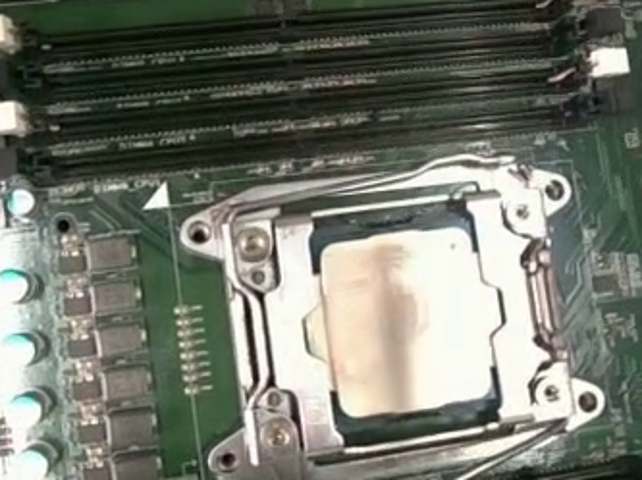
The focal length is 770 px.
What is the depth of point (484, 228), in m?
0.193
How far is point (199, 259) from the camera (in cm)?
19.0
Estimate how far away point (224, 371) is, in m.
0.188
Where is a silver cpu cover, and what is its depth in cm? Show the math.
Location: (394, 295)
Edge pixels: (234, 346), (554, 298)
Apparent size = sqrt((554 - 234)^2 + (346 - 298)^2) = 324 px
True size: about 8.2 cm
Depth = focal length * true size / apparent size = 770 * 8.2 / 324 = 19.5 cm
